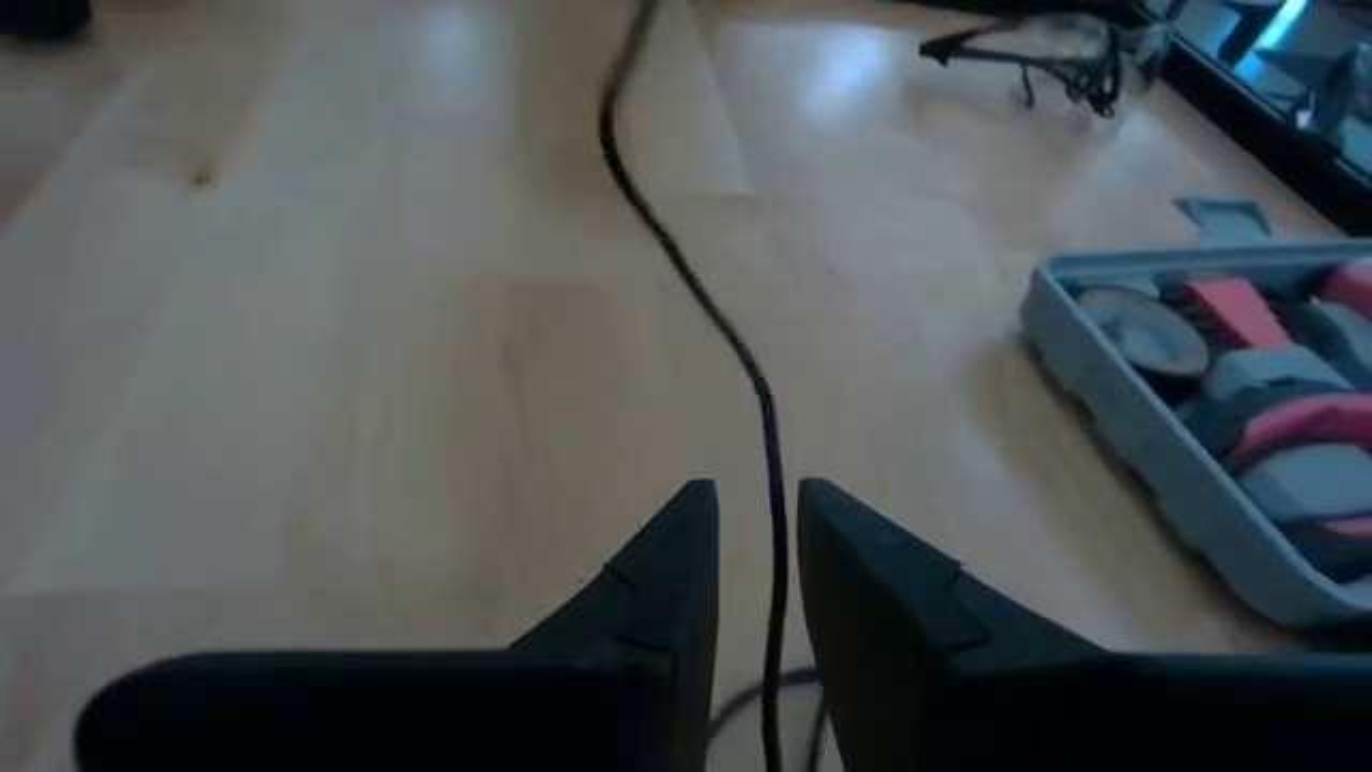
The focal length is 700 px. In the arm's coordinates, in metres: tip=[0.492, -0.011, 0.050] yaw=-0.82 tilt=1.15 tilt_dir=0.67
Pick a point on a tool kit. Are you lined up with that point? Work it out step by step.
Tool kit: at (1203, 339)
Where the gripper would land, going straight down: (699, 642)
Offset right in the picture ≈ 0.163 m
Offset up in the picture ≈ 0.105 m
Picture right, in the arm's axes = (cos(yaw), sin(yaw)) = (cos(-0.82), sin(-0.82)) = (0.682, -0.731)
Picture up, in the arm's axes = (-sin(yaw), cos(yaw)) = (0.731, 0.682)
Move = offset right * picture right + offset up * picture up = 0.163 * (0.682, -0.731) + 0.105 * (0.731, 0.682) = (0.188, -0.048) m
Target = tip + move = (0.492, -0.011) + (0.188, -0.048) = (0.680, -0.059) m
Length of the move = sqrt(0.188^2 + (-0.048)^2) = 0.194 m
Lined up (within 0.02 m)? 0.194 >= 0.02, so no
